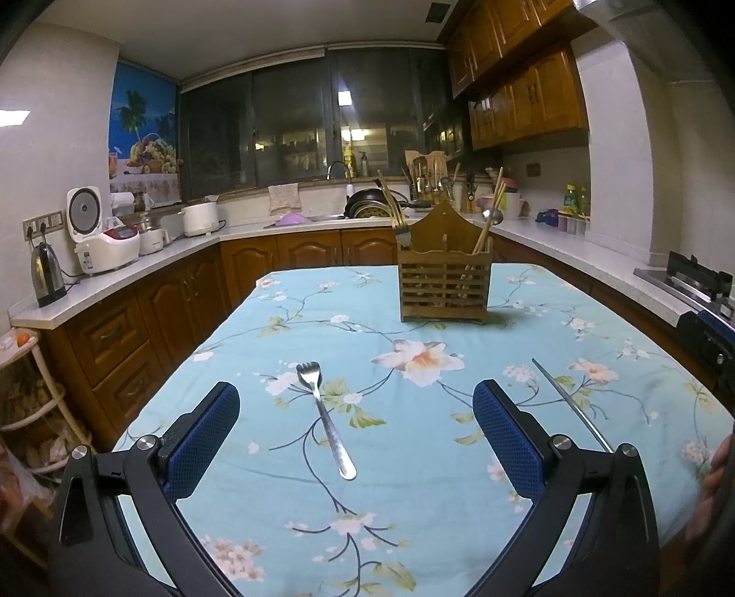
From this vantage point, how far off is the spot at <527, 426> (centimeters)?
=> Approx. 7.0 centimeters
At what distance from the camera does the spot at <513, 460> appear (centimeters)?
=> Approx. 6.8 centimeters
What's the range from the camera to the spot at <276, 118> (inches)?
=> Approx. 71.7 inches
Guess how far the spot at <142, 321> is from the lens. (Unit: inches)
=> Approx. 33.6 inches
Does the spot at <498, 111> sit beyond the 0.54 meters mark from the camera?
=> Yes
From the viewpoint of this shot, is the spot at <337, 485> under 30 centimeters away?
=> Yes
